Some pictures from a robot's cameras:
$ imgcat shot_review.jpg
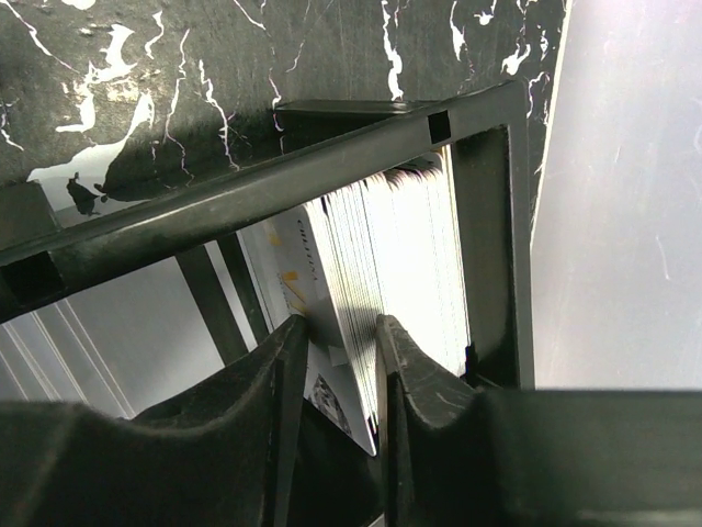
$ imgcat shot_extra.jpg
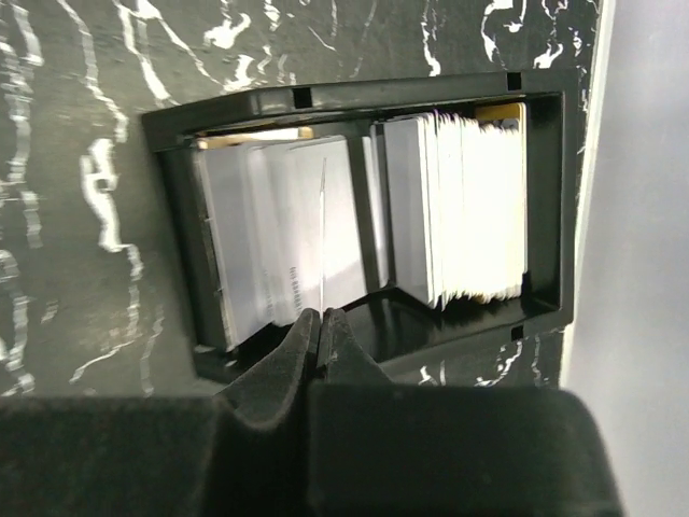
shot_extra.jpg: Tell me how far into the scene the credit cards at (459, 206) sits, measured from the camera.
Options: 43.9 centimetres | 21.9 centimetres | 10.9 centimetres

21.9 centimetres

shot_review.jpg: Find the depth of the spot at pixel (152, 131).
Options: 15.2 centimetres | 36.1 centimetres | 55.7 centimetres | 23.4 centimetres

15.2 centimetres

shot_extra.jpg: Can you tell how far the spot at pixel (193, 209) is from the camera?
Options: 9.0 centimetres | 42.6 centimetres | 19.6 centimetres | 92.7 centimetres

19.6 centimetres

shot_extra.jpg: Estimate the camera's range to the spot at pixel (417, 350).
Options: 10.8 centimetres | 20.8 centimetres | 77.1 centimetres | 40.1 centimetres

20.8 centimetres

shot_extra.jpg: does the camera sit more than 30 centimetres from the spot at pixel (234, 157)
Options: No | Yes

No

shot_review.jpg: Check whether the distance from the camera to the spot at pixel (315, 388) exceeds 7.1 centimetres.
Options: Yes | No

Yes

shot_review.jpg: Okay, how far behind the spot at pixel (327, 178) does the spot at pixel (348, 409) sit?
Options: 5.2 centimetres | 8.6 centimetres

5.2 centimetres

